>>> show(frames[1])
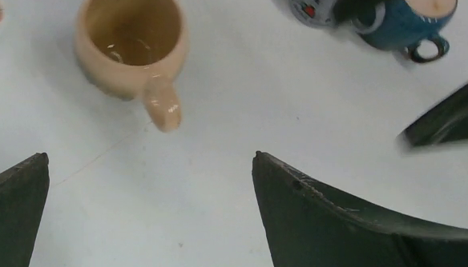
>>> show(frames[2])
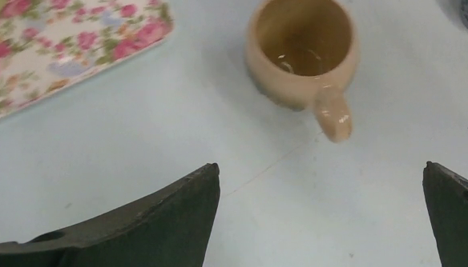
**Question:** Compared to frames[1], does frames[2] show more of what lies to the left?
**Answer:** Yes

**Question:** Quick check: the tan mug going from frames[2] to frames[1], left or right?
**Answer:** Left

